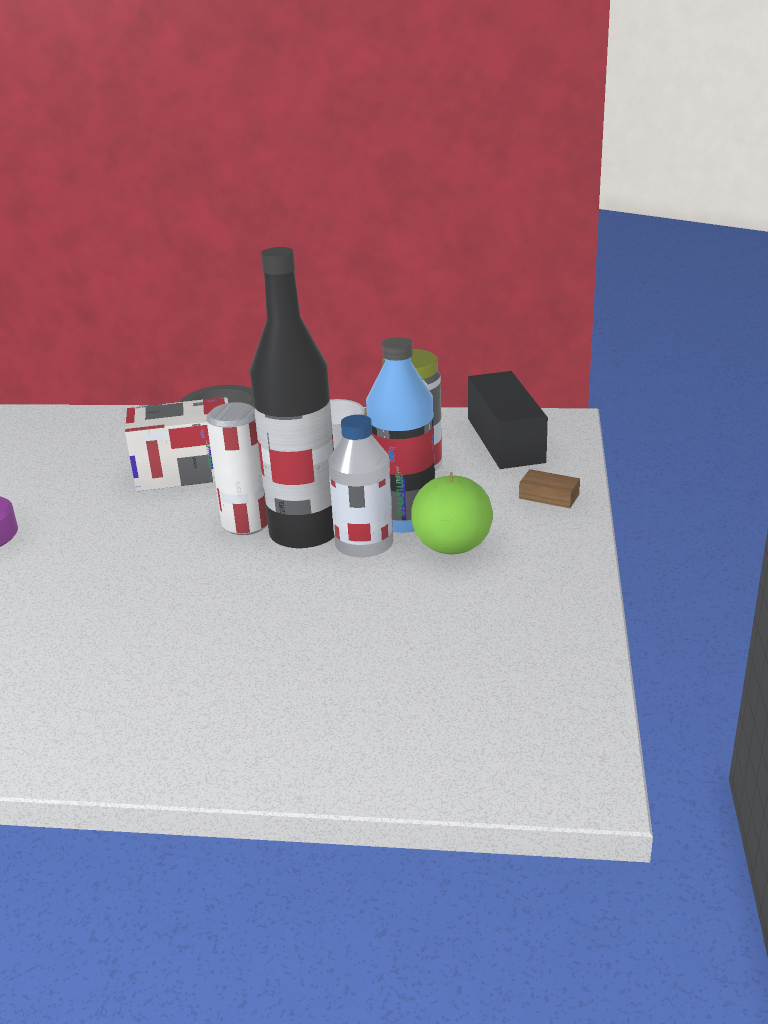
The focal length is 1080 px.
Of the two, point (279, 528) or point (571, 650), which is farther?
point (279, 528)

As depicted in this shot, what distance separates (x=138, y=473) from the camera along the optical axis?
122.7cm

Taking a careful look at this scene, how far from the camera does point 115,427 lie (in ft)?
4.566

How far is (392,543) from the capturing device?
111.5 centimetres

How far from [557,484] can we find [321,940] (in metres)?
0.727

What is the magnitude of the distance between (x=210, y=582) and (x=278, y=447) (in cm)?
15.0

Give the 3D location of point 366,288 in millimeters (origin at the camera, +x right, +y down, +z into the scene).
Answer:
(-28, -352, 1693)

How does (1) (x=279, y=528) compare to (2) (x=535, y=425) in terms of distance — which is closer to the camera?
(1) (x=279, y=528)

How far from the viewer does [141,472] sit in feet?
4.027

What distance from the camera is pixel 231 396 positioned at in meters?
1.367

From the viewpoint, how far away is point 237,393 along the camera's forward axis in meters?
1.361

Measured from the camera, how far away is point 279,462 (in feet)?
3.506

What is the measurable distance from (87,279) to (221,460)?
785 mm

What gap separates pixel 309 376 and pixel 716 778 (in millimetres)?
1033

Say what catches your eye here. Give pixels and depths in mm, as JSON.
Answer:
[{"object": "box", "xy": [507, 420], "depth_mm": 1218}]

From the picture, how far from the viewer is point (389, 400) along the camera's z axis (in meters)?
1.065

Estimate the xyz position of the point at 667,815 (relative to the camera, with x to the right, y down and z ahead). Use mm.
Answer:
(426, 456, 1618)

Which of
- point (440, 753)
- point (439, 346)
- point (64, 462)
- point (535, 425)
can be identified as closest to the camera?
point (440, 753)
